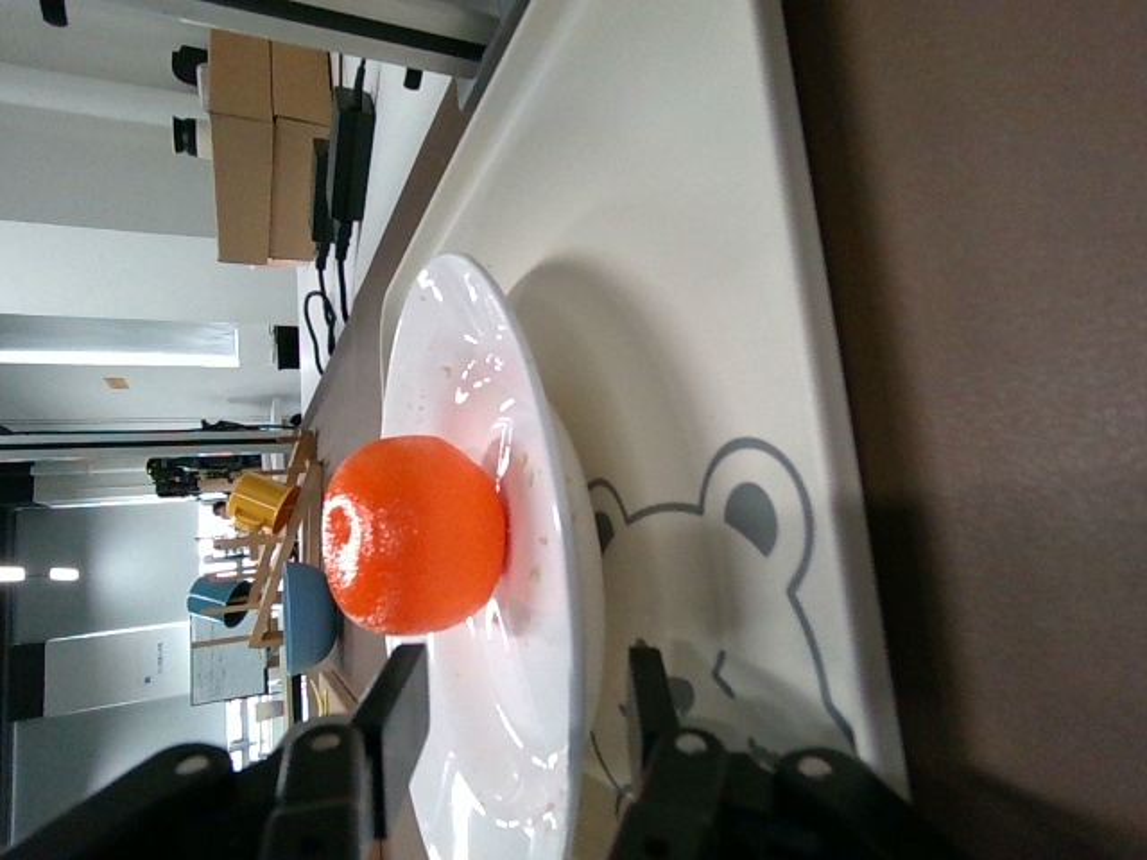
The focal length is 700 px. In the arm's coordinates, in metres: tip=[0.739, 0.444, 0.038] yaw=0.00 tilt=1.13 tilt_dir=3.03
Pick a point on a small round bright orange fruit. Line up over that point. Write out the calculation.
Small round bright orange fruit: pixel (413, 511)
Going straight down, the gripper lands at: (655, 662)
Offset right in the picture: about -0.078 m
Offset up in the picture: about 0.033 m
Picture right, in the arm's axes = (cos(yaw), sin(yaw)) = (cos(0.00), sin(0.00)) = (1.000, 0.000)
Picture up, in the arm's axes = (-sin(yaw), cos(yaw)) = (0.000, 1.000)
Move = offset right * picture right + offset up * picture up = -0.078 * (1.000, 0.000) + 0.033 * (0.000, 1.000) = (-0.078, 0.033) m
New position = tip + move = (0.739, 0.444) + (-0.078, 0.033) = (0.661, 0.477) m
Length of the move = sqrt((-0.078)^2 + 0.033^2) = 0.085 m
Lined up before the move (within 0.02 m)? 0.085 >= 0.02, so no
